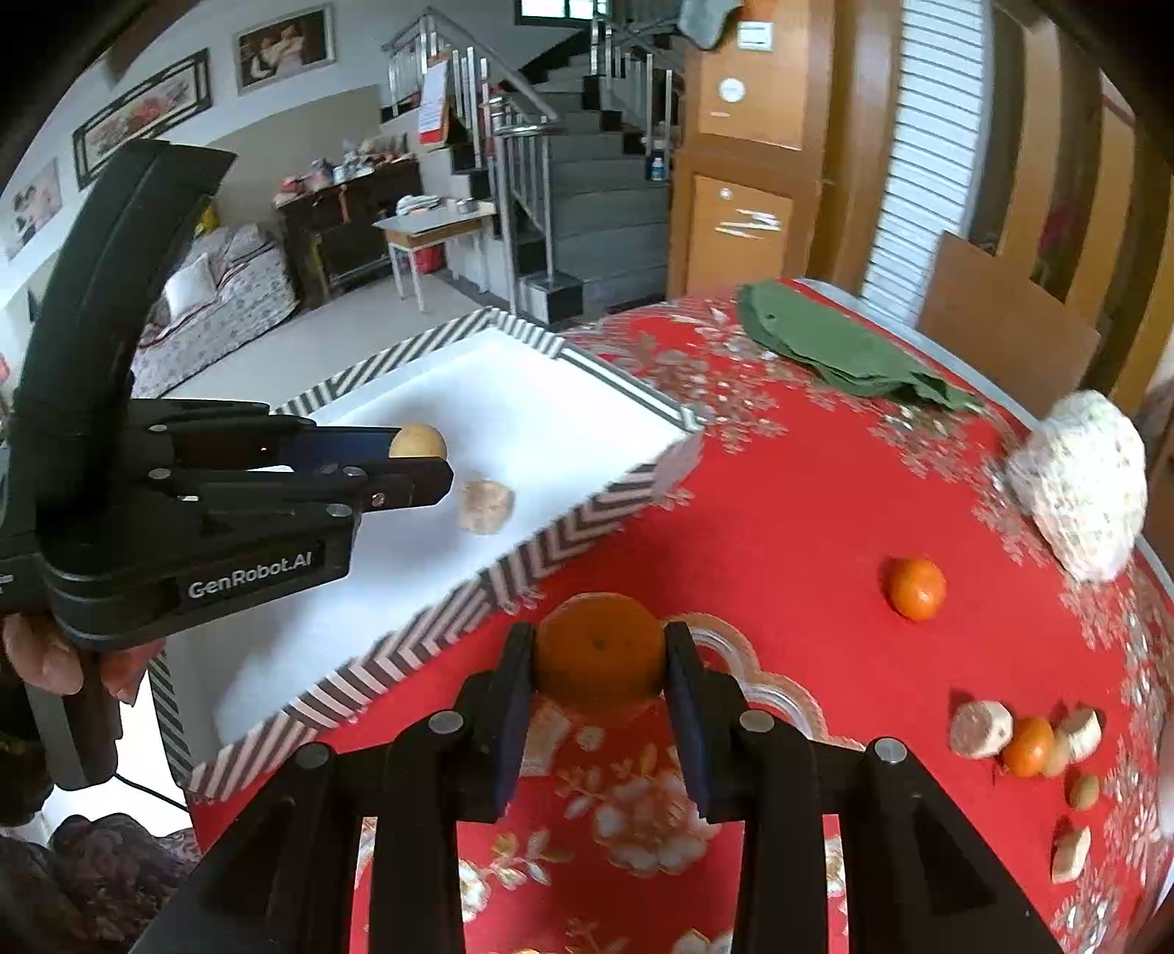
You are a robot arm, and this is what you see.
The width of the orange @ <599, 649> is three centimetres.
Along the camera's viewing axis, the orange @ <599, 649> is ten centimetres out.
